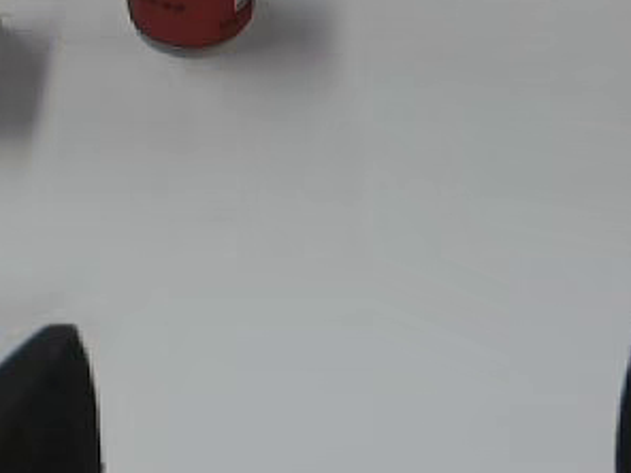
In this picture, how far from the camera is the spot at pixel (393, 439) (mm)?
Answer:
Roughly 362 mm
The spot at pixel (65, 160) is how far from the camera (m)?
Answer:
Roughly 0.422 m
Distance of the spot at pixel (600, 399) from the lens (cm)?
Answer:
Roughly 37.5 cm
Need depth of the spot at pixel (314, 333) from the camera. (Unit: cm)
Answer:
Roughly 38.4 cm
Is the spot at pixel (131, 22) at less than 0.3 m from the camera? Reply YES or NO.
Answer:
NO
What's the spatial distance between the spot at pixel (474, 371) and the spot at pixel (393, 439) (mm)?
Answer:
Roughly 41 mm
